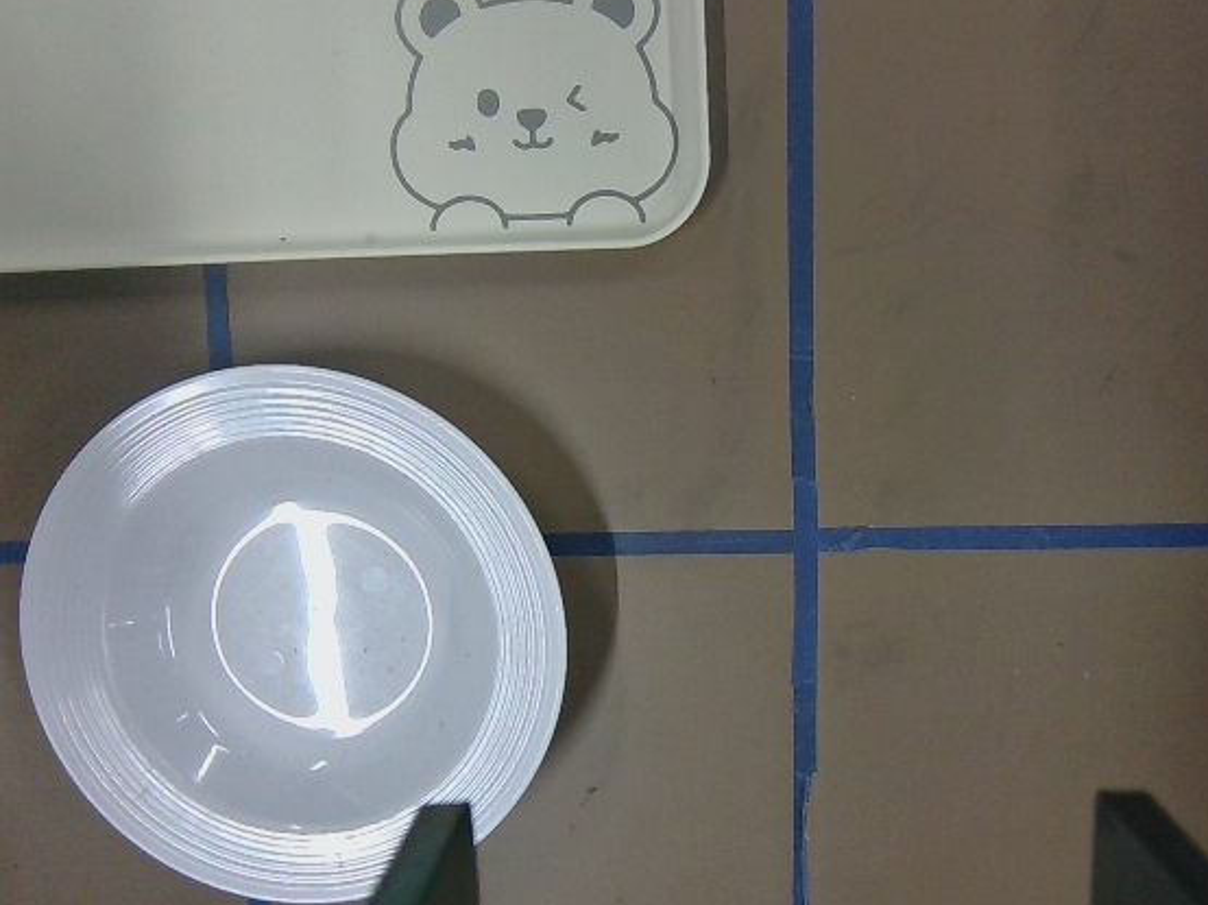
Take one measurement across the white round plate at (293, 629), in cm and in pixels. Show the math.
Real span: about 22.0 cm
Opposite edges: (56, 747), (526, 512)
Span in pixels = sqrt((526 - 56)^2 + (747 - 512)^2) = 525 px
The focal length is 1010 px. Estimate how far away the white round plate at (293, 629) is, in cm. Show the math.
Depth = focal length * real span / span in pixels = 1010 * 22.0 / 525 = 42.3 cm
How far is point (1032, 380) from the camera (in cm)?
41.3
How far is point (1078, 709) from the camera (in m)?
0.43
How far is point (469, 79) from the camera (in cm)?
40.6
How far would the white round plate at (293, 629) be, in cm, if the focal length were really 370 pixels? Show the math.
Depth = focal length * real span / span in pixels = 370 * 22.0 / 525 = 15.5 cm
